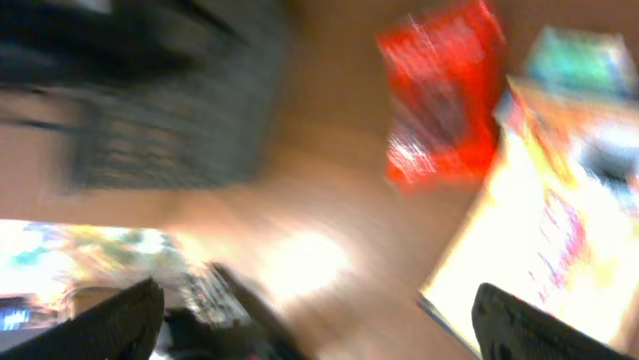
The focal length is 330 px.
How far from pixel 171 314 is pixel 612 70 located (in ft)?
1.702

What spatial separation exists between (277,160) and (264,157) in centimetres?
4.4

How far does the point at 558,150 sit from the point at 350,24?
32.9 centimetres

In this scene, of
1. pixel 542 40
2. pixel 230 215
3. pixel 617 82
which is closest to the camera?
pixel 617 82

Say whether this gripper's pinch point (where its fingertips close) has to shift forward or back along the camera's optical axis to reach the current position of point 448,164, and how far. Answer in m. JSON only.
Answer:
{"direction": "forward", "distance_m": 0.205}

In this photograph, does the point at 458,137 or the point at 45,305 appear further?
the point at 45,305

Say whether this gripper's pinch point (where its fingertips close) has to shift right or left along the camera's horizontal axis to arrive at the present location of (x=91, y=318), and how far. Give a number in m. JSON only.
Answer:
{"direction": "left", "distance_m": 0.048}

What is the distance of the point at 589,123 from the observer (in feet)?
0.797

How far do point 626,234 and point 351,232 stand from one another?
25.3cm

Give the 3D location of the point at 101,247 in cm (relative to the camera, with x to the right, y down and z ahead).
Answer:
(-104.7, 33.4, 156.2)

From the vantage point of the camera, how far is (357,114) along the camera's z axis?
0.433m

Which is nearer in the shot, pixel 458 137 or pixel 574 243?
pixel 574 243

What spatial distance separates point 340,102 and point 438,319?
29.8 cm

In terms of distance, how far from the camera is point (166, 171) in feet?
1.629

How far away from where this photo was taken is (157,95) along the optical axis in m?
0.447

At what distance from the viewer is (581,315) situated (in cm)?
23.6

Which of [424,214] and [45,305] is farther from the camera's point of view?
[45,305]

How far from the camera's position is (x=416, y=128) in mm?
329

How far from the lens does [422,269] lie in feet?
1.088

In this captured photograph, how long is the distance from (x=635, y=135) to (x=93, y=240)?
6.088 ft

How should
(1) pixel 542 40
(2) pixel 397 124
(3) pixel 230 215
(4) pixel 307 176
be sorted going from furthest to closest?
(3) pixel 230 215 > (4) pixel 307 176 > (2) pixel 397 124 > (1) pixel 542 40

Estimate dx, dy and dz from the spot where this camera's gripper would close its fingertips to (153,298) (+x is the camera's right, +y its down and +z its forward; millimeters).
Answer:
(-46, -1, -5)

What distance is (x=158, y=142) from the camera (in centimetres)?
46.9

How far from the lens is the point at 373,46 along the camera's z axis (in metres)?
0.432

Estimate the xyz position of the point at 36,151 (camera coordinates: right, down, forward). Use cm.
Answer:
(-59.6, -5.8, 68.2)

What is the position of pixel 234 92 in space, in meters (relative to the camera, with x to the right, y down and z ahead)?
(-0.133, -0.139, 0.522)

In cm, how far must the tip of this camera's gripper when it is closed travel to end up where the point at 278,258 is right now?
42.8
